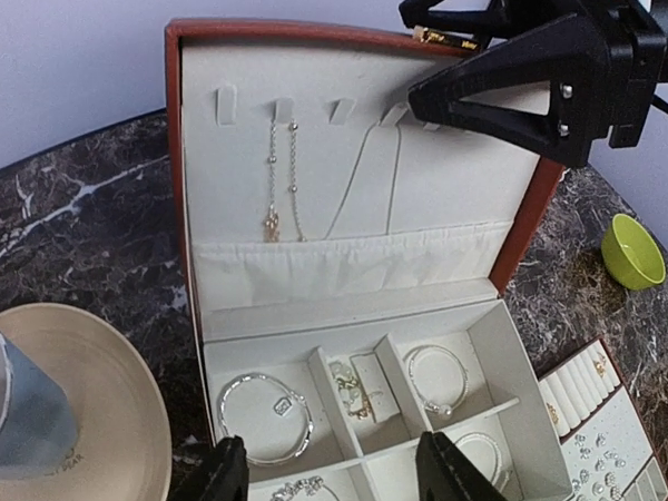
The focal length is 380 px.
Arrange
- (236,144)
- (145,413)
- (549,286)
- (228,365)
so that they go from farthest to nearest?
(549,286), (228,365), (145,413), (236,144)

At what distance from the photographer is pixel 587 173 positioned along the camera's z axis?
0.57 meters

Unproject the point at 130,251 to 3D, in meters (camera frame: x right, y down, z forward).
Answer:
(-0.175, 0.000, 0.298)

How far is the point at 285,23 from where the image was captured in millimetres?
124

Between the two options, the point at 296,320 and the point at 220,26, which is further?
the point at 296,320

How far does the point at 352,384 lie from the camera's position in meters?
0.27

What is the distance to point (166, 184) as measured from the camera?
34.8 cm

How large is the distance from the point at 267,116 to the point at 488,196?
15.1cm

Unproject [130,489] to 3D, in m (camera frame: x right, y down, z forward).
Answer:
(-0.131, 0.156, 0.190)

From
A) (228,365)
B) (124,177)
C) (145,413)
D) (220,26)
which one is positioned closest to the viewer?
(220,26)

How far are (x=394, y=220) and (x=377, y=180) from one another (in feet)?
0.11

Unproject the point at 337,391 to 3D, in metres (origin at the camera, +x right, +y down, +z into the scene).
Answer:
(0.003, 0.092, 0.240)

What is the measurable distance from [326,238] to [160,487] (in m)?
0.18

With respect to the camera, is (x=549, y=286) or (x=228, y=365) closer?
(x=228, y=365)

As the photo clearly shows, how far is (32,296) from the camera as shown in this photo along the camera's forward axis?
0.818 ft

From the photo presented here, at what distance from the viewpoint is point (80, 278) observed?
0.27 m

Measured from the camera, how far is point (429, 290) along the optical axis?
10.66 inches

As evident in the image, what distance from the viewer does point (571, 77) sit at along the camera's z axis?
101 mm

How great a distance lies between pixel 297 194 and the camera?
192 millimetres

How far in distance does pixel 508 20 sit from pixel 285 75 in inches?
5.11

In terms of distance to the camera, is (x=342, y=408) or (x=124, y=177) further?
(x=124, y=177)

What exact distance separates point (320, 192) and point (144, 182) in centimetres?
23.7

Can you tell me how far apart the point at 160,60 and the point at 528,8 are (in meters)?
0.39
